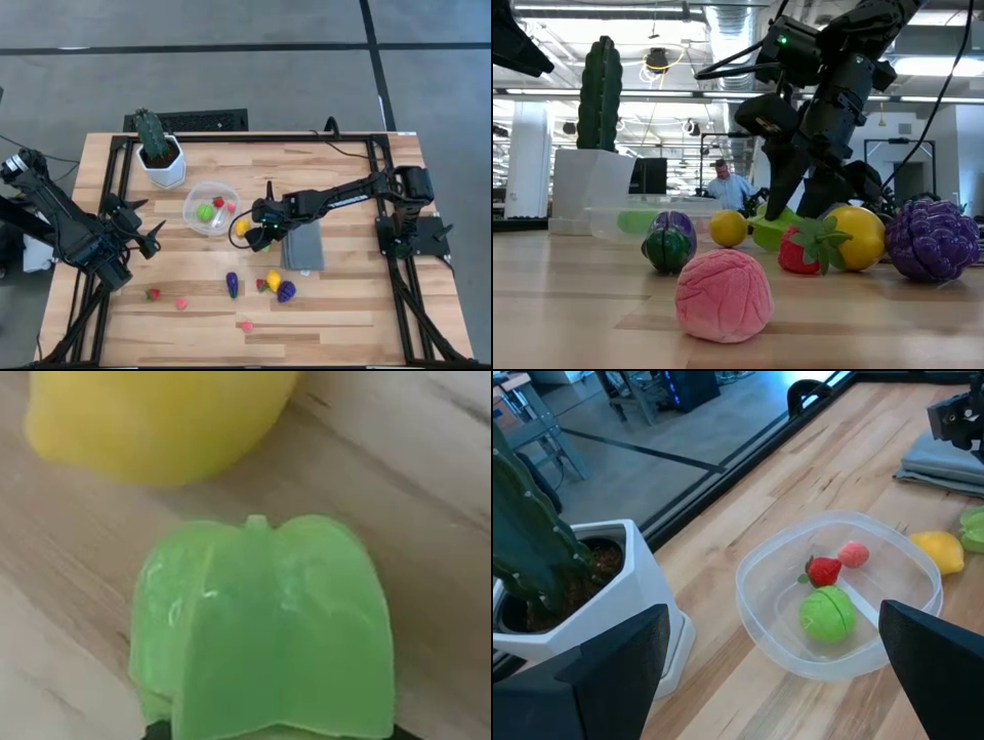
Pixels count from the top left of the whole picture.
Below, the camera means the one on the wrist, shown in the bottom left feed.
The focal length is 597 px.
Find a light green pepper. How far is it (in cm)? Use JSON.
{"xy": [265, 674], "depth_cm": 8.8}
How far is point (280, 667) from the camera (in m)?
0.088
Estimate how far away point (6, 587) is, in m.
0.163
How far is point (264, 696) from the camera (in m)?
0.089
